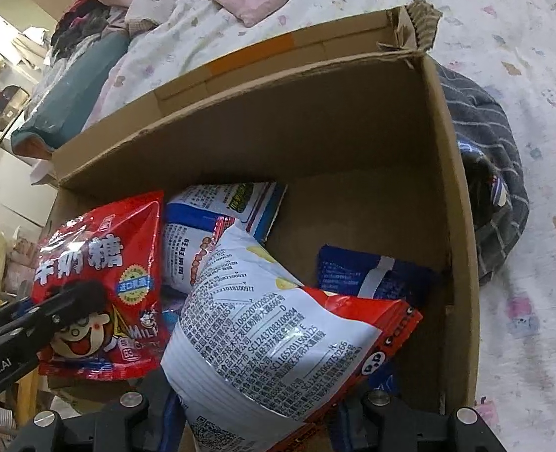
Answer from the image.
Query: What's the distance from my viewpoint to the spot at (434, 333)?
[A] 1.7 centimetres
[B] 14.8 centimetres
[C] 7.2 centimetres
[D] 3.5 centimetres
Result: B
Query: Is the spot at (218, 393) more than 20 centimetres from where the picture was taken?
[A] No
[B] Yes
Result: A
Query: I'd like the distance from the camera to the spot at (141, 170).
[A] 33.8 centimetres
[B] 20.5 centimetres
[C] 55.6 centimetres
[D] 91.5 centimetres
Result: B
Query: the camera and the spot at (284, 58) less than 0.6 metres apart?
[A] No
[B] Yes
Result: B
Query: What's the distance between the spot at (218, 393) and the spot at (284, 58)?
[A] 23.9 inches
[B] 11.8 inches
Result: B
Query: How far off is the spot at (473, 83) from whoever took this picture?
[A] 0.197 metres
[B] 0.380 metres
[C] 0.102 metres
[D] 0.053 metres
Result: A
